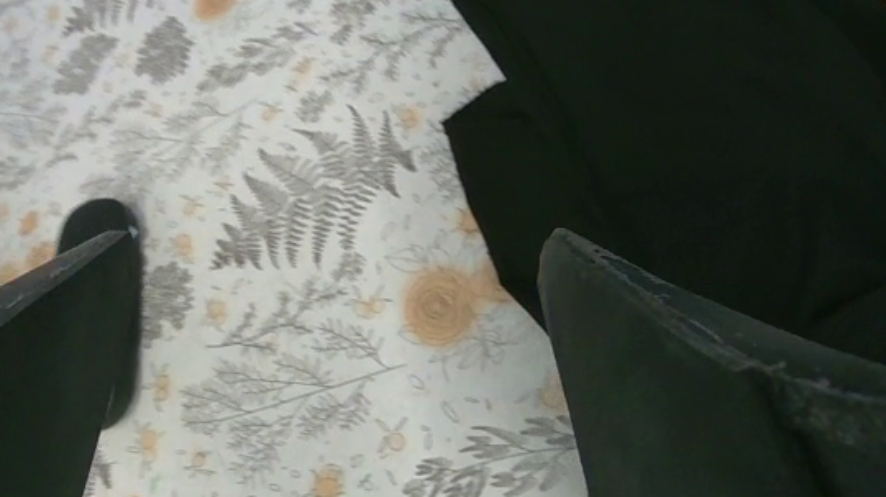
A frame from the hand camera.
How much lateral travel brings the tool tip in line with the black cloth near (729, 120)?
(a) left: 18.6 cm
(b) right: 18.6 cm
(b)

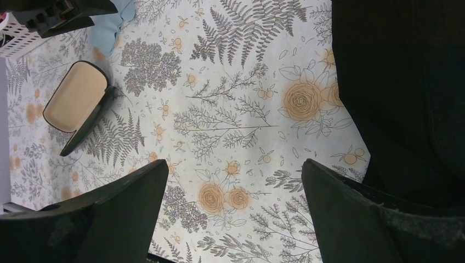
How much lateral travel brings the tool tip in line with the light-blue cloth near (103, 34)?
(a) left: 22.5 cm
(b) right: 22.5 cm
(a)

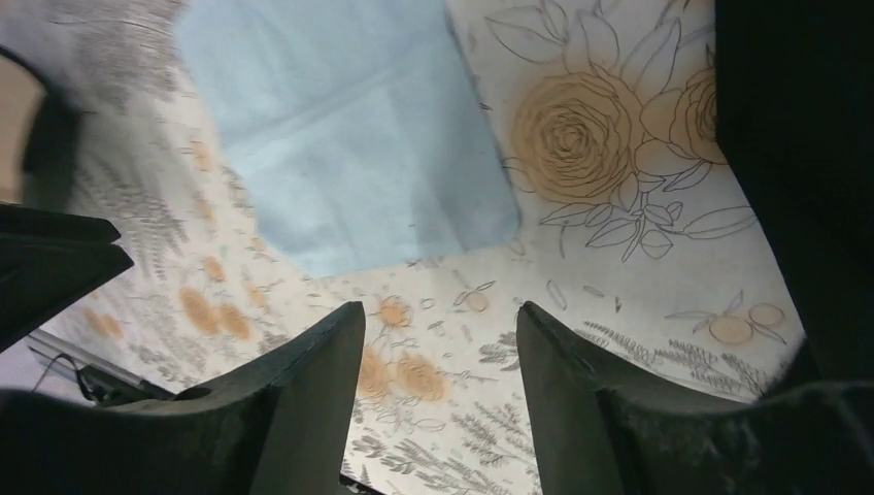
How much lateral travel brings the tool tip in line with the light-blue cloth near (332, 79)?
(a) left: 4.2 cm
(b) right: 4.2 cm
(a)

